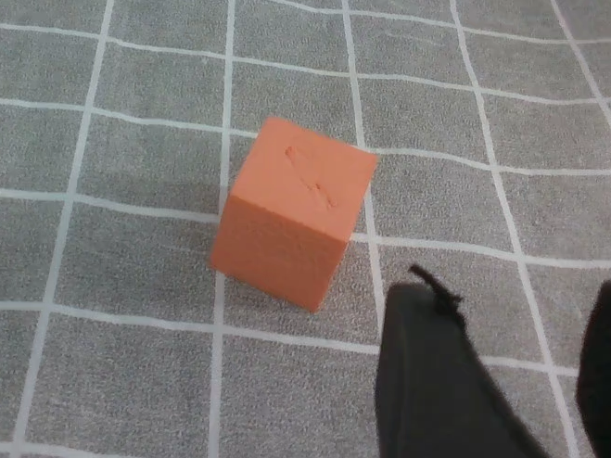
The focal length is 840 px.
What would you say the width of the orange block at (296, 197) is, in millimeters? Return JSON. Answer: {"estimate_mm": 35}
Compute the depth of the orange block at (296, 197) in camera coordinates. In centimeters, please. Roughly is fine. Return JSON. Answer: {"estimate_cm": 24}
